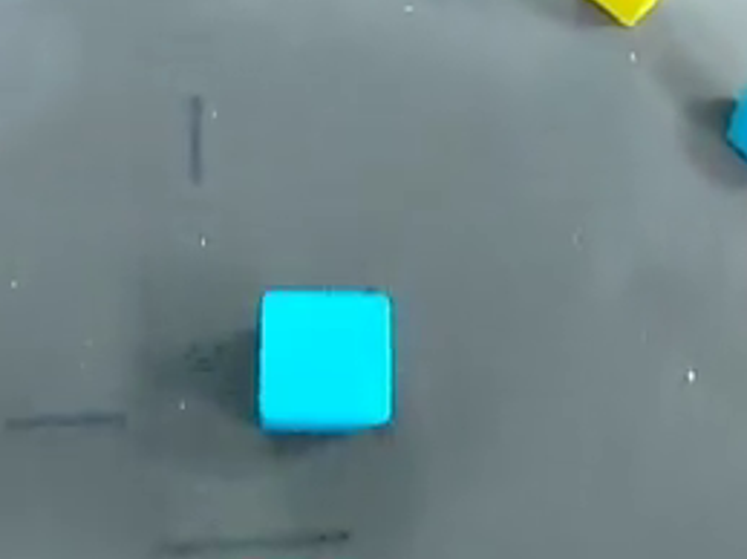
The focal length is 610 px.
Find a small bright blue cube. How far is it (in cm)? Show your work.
Pixel: (327, 341)
Opposite edges: (325, 289), (325, 430)
Apparent span = 430 - 289 = 141 px
True span ~ 3.3 cm
Distance = focal length * true span / apparent span = 610 * 3.3 / 141 = 14.3 cm
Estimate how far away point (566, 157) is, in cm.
18.7
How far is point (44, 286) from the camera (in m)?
0.17
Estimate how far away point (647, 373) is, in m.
0.17
